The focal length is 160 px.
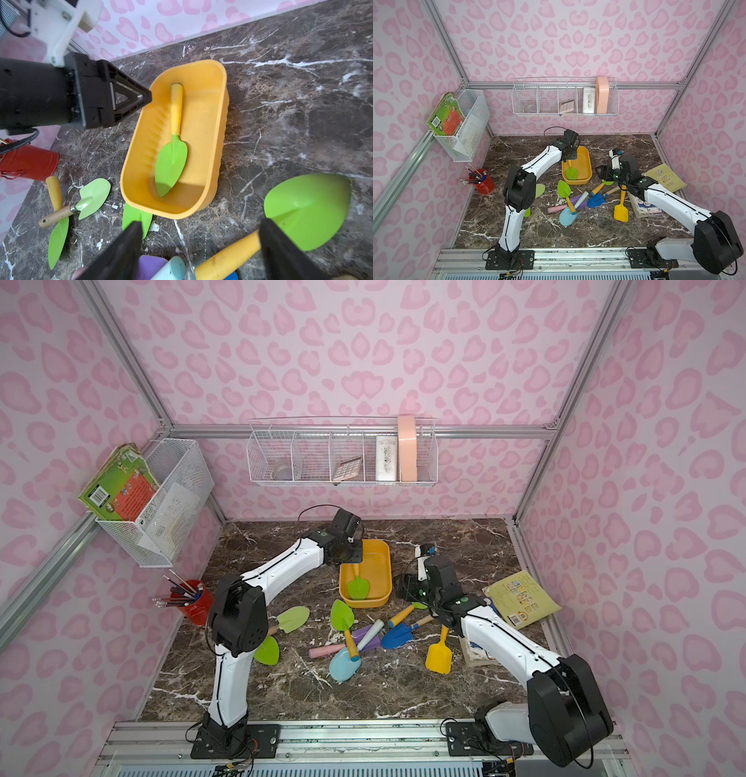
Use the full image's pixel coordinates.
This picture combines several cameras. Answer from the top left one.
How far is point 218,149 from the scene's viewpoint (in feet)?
0.73

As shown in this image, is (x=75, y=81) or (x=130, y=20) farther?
(x=130, y=20)

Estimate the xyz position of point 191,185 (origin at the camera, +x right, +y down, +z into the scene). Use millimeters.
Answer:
(10, 73, 271)

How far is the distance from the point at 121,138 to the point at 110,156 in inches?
1.92

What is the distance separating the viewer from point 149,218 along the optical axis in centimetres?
28.5

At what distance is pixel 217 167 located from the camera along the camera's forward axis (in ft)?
0.76

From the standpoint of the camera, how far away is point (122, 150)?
40.1 cm

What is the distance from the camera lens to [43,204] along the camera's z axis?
48.7 cm

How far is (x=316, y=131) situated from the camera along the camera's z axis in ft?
0.69

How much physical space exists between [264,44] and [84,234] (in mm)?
539

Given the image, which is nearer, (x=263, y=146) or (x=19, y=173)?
(x=263, y=146)

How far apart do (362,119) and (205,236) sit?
10.40 inches

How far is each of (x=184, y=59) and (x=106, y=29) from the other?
0.33 metres

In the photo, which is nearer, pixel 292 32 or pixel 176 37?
pixel 292 32

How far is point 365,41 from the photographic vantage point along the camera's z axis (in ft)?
0.72

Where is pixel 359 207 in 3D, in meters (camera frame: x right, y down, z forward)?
(0.199, 0.072, 0.165)

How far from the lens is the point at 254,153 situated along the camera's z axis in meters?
0.24
